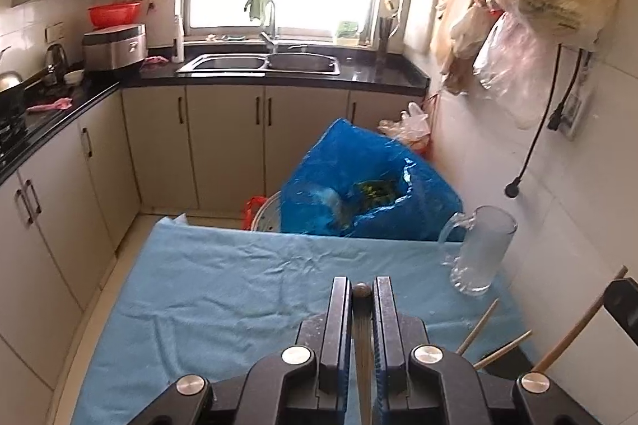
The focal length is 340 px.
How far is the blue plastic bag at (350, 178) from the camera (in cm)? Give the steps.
Real size ≈ 40.2 cm
Endpoints: (292, 175), (447, 184)
Apparent size = √((447 − 292)² + (184 − 175)²) = 155 px
Depth = focal length × real size ÷ apparent size = 340 × 40.2 ÷ 155 = 88.2 cm
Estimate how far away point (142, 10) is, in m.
1.50
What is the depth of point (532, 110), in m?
0.66
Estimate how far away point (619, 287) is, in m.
0.13
